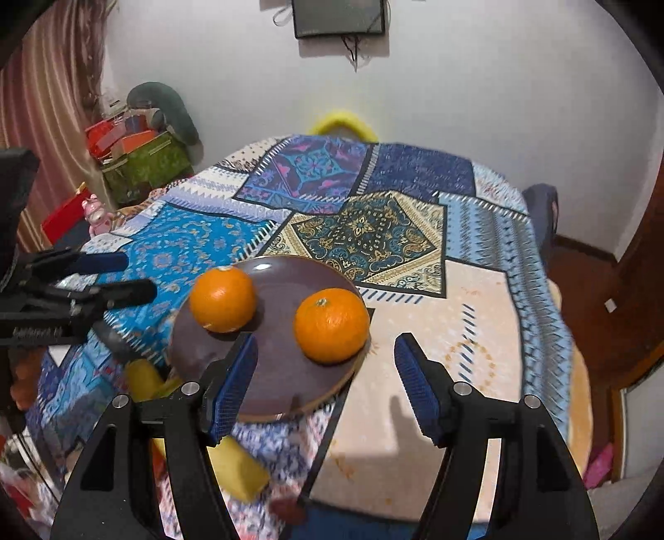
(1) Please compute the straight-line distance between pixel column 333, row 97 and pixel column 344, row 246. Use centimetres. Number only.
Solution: 106.3
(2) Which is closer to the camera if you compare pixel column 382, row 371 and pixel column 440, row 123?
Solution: pixel column 382, row 371
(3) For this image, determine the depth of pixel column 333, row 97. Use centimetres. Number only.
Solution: 101.2
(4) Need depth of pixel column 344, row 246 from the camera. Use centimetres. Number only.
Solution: 32.4
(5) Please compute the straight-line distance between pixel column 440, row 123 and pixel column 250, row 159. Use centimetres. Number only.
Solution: 96.7
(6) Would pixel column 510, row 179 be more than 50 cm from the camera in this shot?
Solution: Yes
